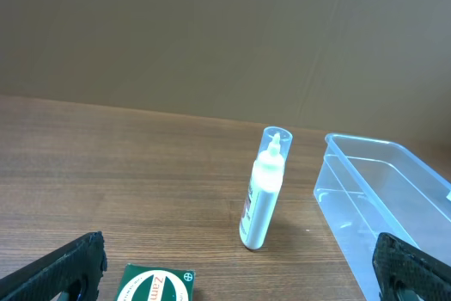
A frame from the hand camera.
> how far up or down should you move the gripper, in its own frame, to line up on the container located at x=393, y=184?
Down 16 cm
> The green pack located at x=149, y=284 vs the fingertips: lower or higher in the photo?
Lower
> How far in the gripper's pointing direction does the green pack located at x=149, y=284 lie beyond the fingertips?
8 cm
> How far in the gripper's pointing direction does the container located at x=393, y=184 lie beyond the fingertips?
28 cm
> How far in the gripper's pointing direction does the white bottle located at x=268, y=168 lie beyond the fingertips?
17 cm
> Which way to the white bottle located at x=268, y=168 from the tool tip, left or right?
Right
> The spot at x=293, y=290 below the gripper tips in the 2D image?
Yes
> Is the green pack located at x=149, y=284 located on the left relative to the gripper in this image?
Yes
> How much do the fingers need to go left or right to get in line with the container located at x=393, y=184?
Right 23 cm
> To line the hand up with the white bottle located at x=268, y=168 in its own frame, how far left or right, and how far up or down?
Right 3 cm, then down 7 cm
